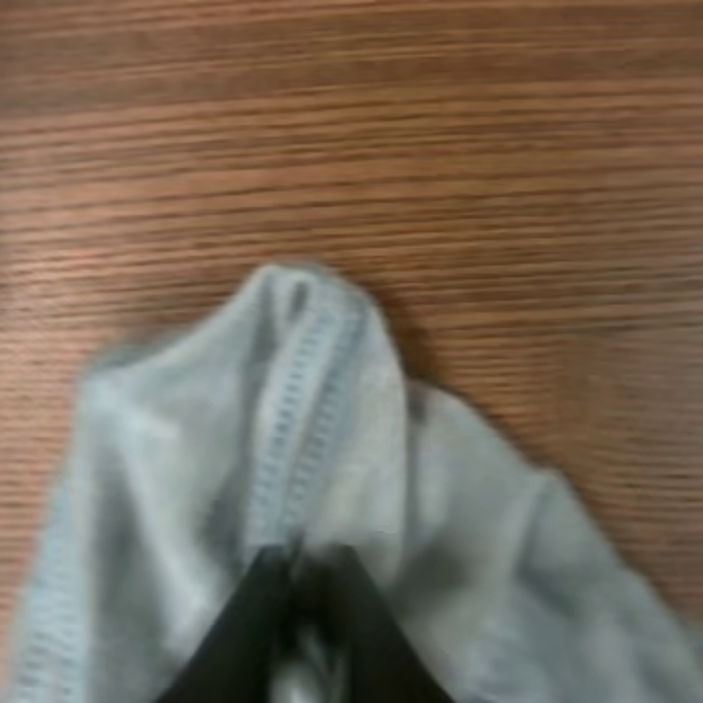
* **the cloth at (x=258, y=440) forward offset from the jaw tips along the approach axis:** 1 in
